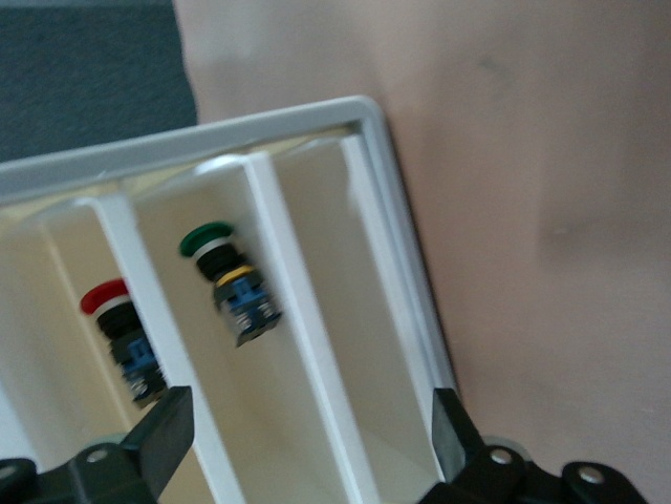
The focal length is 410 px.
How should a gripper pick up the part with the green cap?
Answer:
Grip it gently around its body, without pressing down on the cap or knocking the dividers.
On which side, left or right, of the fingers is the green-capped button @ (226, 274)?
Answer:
Left.
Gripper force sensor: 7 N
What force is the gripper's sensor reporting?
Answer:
7 N
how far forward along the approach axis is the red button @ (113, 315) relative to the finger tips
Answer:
About 3.8 in.
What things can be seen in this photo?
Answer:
A divided pale tray holding a red-capped button and a green-capped button, with black gripper fingers at the bottom edge.
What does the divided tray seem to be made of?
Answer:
White plastic
